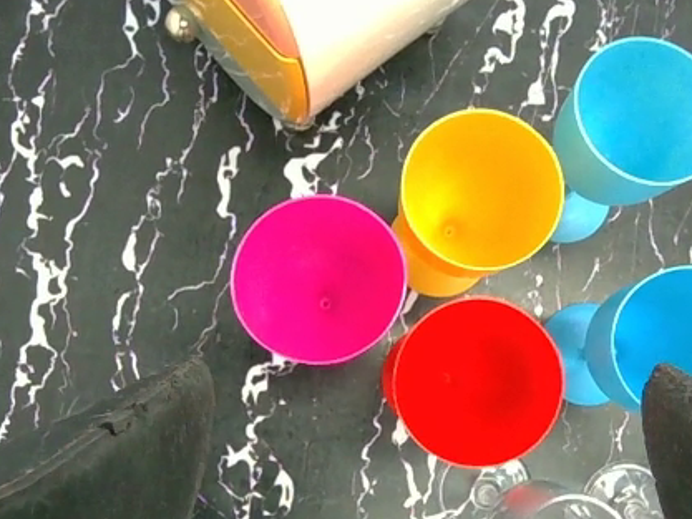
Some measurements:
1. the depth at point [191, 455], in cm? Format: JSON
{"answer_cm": 14.1}
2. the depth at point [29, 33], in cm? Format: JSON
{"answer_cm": 55.3}
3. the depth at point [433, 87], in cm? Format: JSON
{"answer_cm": 54.3}
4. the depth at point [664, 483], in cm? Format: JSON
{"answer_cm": 12.6}
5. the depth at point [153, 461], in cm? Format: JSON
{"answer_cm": 12.1}
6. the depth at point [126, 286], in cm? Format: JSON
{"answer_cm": 51.9}
